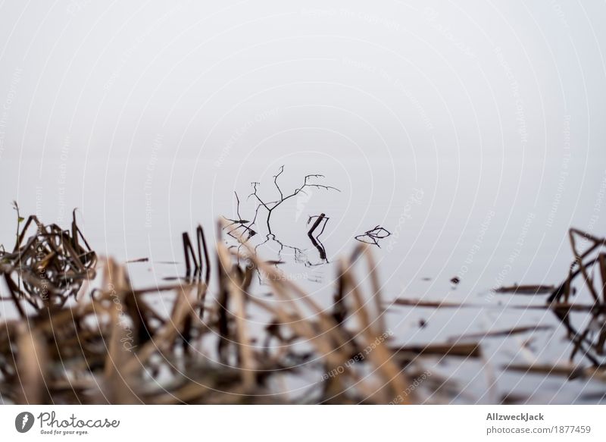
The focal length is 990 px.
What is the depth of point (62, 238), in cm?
315.8
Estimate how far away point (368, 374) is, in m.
2.676
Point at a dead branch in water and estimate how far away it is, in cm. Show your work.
Position in the image: (282, 196)
Endpoints: (257, 206), (324, 177)
Apparent span = √((324 − 257)² + (206 − 177)²) = 73 px
Real span ≈ 32.2 cm
Distance = focal length × real span / apparent span = 990 × 32.2 / 73 = 436.7 cm
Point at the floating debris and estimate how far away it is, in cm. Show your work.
Position in the image: (501, 333)
Endpoints: (448, 339), (552, 327)
Apparent span = √((552 − 448)² + (339 − 327)²) = 105 px
Real span ≈ 30.5 cm
Distance = focal length × real span / apparent span = 990 × 30.5 / 105 = 287.6 cm
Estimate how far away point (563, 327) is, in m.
2.956
